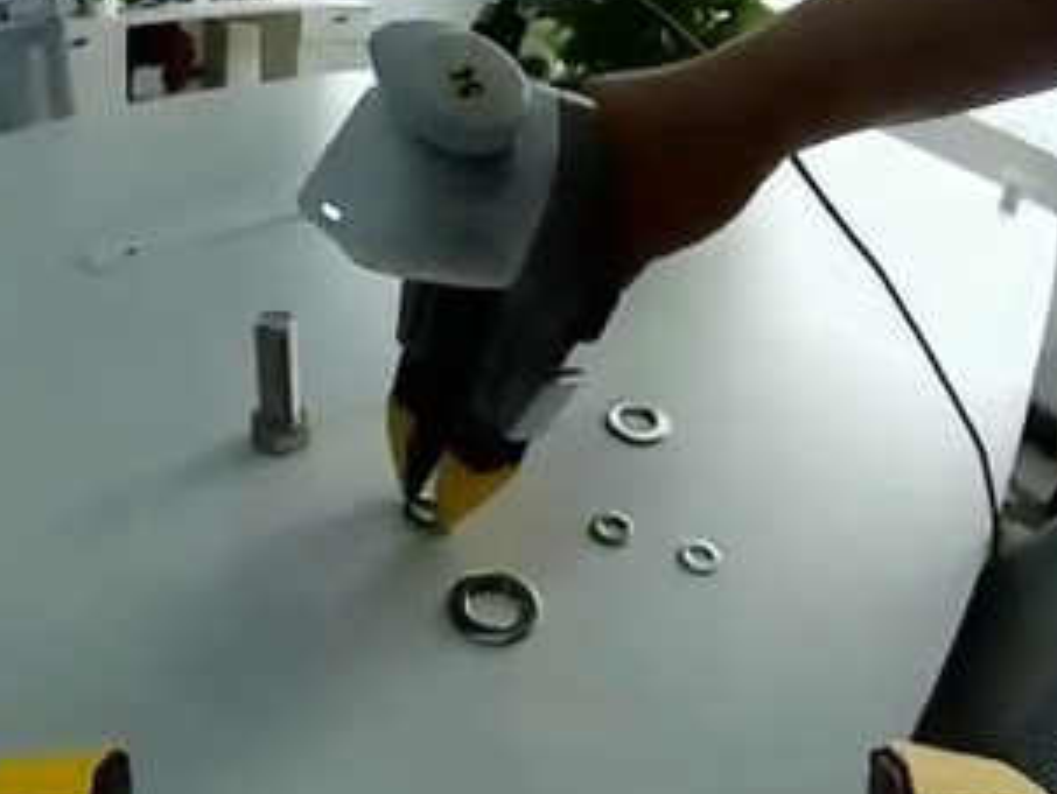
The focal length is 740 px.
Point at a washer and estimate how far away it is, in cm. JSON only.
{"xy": [488, 582], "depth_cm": 29.5}
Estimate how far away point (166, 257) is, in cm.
51.9
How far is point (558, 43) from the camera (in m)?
0.816
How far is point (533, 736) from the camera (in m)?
0.241
